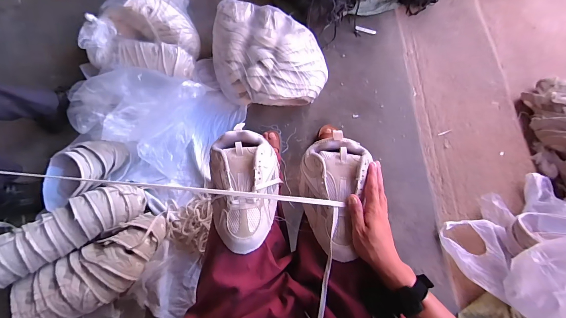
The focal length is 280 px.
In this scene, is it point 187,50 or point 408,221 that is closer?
point 408,221

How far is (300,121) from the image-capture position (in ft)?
3.546

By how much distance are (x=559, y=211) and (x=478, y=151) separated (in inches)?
10.44

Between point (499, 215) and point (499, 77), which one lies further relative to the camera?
point (499, 77)

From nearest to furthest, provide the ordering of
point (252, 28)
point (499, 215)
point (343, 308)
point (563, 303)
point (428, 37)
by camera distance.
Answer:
point (343, 308), point (563, 303), point (499, 215), point (252, 28), point (428, 37)

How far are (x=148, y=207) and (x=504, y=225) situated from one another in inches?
43.93

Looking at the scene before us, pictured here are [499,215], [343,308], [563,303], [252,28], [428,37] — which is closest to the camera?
[343,308]

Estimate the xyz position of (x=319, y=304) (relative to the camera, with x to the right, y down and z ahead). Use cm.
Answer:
(5.8, 23.4, 46.3)

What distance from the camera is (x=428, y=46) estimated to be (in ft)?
3.849

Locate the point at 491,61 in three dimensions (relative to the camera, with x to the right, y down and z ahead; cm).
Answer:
(82.6, -39.0, 114.0)

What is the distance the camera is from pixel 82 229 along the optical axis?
0.836 meters

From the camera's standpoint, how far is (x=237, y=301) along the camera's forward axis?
461 mm

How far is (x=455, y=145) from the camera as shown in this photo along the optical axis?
1004 millimetres

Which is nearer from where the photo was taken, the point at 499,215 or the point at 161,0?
the point at 499,215

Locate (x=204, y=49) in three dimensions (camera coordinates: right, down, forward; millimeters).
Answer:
(-354, -494, 1262)

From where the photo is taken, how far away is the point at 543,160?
91.5 centimetres

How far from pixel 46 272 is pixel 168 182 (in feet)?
1.394

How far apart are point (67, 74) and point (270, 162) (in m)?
1.161

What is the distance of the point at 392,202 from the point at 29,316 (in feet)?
3.566

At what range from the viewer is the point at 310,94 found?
1.021 metres

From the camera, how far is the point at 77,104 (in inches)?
40.16

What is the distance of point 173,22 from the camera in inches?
43.09

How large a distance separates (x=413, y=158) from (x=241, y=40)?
2.464 feet
